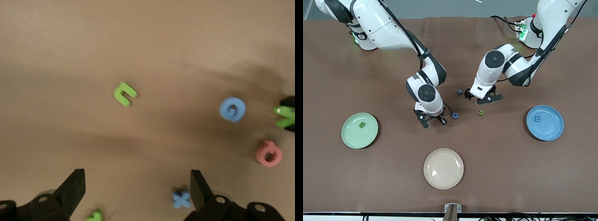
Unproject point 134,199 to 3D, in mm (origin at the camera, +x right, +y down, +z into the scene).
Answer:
(-21, 127, 259)

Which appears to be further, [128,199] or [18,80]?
[128,199]

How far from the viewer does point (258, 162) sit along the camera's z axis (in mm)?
258

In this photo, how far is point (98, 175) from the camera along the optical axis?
24.8 centimetres

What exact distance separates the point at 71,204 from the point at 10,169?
0.17m

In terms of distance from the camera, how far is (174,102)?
0.23 m

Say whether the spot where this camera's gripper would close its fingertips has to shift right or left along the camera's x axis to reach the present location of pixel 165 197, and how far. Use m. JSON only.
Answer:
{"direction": "right", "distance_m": 0.034}

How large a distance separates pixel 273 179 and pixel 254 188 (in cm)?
3.1

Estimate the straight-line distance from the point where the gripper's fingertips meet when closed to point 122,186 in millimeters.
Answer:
103

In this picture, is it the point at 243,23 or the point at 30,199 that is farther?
the point at 30,199

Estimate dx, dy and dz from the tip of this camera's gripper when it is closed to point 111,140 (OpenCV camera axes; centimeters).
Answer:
(-4.0, -2.5, 7.5)

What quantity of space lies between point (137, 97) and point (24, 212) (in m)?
0.16

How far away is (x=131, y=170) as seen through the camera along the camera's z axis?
0.818 feet

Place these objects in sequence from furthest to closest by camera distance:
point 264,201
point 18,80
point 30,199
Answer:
point 264,201 → point 30,199 → point 18,80

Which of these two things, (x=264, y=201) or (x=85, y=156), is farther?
(x=264, y=201)

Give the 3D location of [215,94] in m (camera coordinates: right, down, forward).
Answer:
(0.087, -0.024, 0.233)

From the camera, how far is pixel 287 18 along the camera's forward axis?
218 mm

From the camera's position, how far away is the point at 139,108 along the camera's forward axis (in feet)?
0.76

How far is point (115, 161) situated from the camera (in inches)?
9.65

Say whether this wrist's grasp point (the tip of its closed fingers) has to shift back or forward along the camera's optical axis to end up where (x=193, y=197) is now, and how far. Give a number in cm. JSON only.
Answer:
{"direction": "back", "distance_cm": 2.5}

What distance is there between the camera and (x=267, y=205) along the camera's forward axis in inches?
3.78

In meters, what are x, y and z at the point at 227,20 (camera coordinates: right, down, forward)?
(0.096, -0.112, 0.215)

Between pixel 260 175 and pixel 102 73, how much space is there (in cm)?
26.7

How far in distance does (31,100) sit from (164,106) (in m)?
0.17

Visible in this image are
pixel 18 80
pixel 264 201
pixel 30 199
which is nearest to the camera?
pixel 18 80

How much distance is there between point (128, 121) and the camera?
0.770 ft

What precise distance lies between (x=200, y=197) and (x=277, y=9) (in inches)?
9.41
